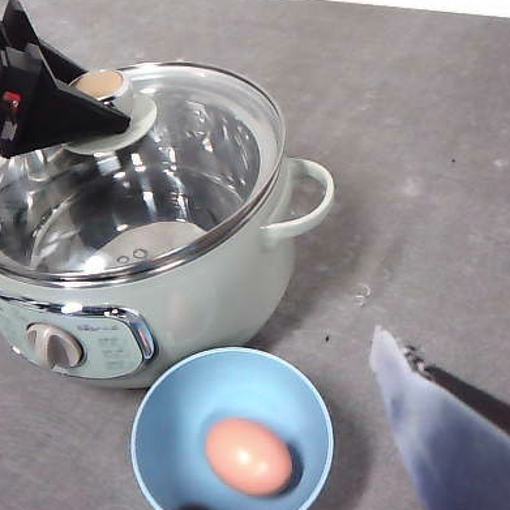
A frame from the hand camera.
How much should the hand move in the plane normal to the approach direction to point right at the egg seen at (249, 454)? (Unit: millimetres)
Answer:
The alignment correction needed for the egg seen at (249, 454) in gripper coordinates is 40 millimetres right and 178 millimetres down.
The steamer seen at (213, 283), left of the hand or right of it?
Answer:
That's right.
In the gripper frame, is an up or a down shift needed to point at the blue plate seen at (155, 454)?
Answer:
Move down.
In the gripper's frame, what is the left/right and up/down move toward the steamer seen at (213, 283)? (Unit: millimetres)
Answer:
The gripper should go 18 millimetres right and 84 millimetres down.
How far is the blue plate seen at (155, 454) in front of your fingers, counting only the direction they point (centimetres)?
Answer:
Looks like 18.3 centimetres.
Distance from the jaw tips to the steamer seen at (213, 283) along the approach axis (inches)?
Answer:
8.6 inches forward.
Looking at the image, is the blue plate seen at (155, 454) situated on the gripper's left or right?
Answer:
Confirmed: left.
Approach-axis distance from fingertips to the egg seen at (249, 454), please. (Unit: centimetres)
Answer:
Close to 17.3 centimetres.
